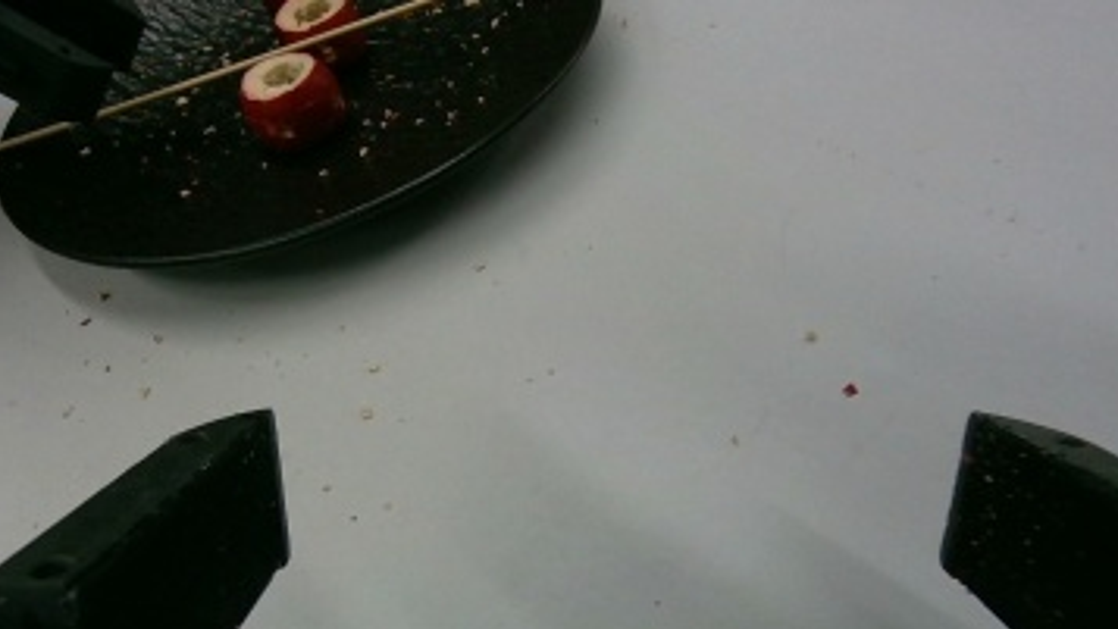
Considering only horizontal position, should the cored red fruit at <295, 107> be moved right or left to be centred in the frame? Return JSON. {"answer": "right"}
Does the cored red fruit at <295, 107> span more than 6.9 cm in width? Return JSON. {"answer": false}
